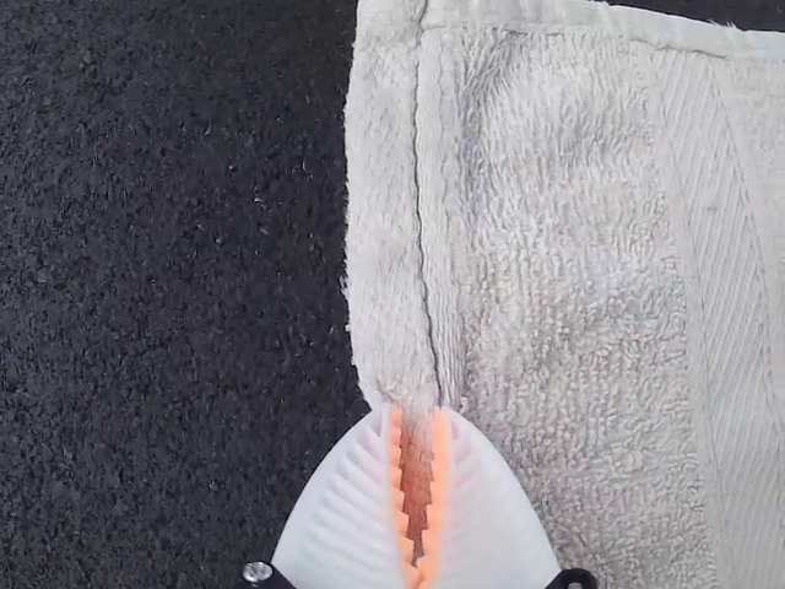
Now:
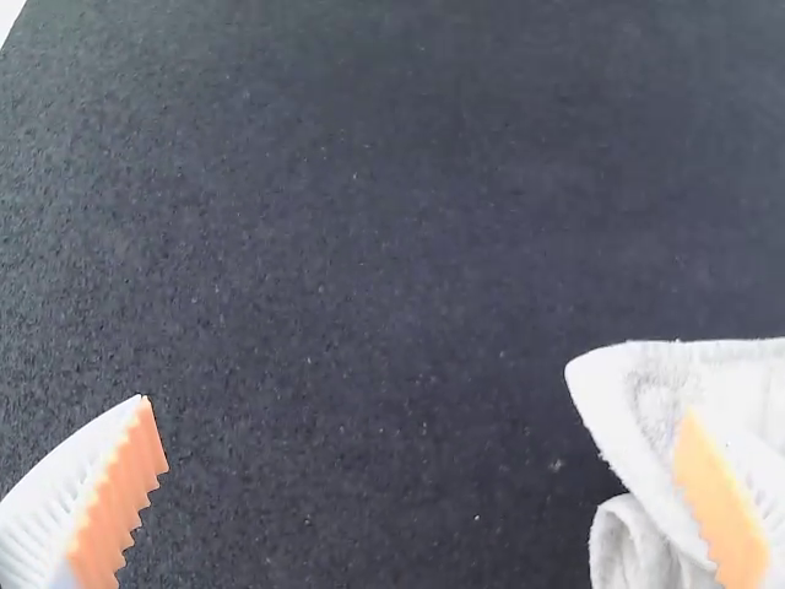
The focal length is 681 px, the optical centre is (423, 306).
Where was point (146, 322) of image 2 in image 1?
out of view
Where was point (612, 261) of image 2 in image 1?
out of view
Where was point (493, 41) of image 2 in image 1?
out of view
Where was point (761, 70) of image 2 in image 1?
out of view
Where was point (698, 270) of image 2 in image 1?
out of view
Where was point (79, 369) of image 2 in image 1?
out of view
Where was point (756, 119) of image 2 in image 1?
out of view
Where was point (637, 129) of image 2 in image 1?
out of view
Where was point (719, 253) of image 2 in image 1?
out of view
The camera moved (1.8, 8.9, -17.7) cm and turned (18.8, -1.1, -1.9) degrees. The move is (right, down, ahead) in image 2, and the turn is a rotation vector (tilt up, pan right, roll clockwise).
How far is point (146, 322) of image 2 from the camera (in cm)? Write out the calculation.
Match in image 1: out of view, so can't triangulate
Depth ~ 24.4 cm
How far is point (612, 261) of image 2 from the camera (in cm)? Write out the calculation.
Match in image 1: out of view, so can't triangulate
Depth ~ 28.4 cm
